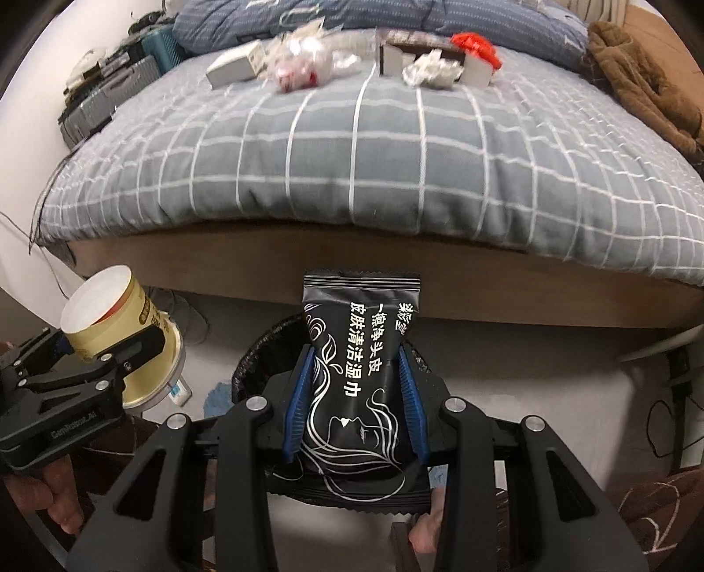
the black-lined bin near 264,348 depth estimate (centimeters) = 37.5
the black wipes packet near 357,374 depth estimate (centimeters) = 10.6
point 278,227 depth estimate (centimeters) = 25.4
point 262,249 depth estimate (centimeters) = 28.3
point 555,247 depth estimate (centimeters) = 18.5
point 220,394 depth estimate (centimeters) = 53.7
